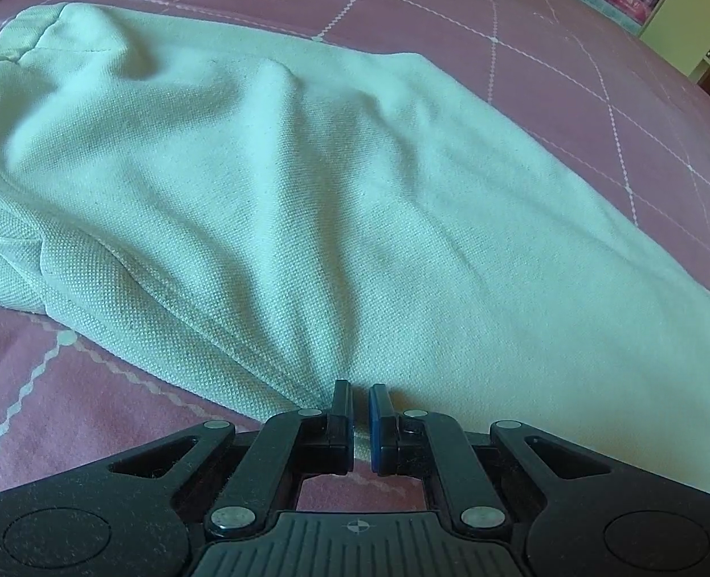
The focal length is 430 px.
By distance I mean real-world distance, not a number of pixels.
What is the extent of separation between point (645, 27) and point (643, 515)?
209.8 cm

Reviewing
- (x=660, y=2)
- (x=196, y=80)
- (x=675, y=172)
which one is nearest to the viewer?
(x=196, y=80)

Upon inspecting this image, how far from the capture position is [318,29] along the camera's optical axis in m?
0.328

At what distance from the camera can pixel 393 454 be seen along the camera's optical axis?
103 millimetres

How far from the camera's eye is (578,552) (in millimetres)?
47

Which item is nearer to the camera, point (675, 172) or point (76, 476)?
point (76, 476)

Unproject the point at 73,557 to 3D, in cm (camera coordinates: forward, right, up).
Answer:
(4.2, -4.1, -3.9)

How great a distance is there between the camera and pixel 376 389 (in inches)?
5.47

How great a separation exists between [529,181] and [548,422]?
0.157 m

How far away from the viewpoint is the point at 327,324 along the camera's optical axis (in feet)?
0.528

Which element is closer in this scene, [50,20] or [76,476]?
[76,476]

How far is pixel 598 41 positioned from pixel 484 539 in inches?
35.88

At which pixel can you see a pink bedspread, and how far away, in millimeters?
(45, 411), 120 millimeters

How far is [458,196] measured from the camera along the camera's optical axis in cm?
22.7

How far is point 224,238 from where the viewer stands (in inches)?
6.56

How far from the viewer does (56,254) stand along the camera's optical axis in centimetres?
12.3

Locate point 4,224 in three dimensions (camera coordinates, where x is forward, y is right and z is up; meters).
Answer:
(0.121, -0.134, 0.025)

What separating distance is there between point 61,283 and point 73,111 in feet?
0.331
